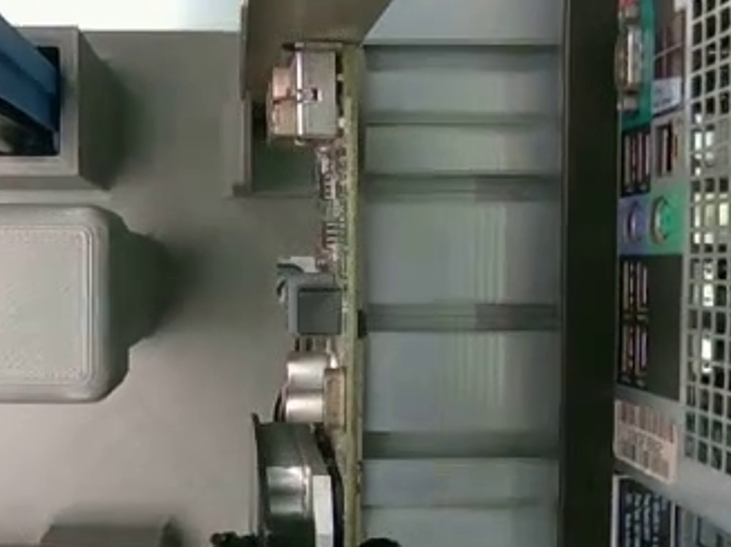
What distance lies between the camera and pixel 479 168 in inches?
10.94

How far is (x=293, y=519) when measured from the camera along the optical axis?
0.135m

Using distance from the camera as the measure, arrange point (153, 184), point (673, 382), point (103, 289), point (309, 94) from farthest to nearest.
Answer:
point (153, 184)
point (673, 382)
point (309, 94)
point (103, 289)

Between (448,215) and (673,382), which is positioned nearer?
(673,382)

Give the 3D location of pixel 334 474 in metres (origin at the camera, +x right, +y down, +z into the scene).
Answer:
(-0.005, 0.033, 0.142)

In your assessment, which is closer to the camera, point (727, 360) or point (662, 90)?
point (727, 360)

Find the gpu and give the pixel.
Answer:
[338, 242]

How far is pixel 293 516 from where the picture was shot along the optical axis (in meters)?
0.135

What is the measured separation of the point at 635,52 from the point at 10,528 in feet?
0.748

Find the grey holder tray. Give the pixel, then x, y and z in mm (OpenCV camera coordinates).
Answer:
(175, 429), at (-58, 48, 263)

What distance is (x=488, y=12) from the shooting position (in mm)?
276

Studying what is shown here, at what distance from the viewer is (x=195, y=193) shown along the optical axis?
0.262 meters

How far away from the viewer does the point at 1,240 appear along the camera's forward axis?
0.395 ft

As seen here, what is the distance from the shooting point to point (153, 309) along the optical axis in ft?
0.851

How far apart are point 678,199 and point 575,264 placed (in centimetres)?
4.1

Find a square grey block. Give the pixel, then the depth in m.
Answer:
[23,302], 0.121 m

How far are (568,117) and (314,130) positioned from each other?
136mm

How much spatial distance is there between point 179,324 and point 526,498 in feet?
0.396

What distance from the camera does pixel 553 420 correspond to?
281 millimetres

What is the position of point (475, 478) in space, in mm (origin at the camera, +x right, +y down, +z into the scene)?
(34, 64, 279)
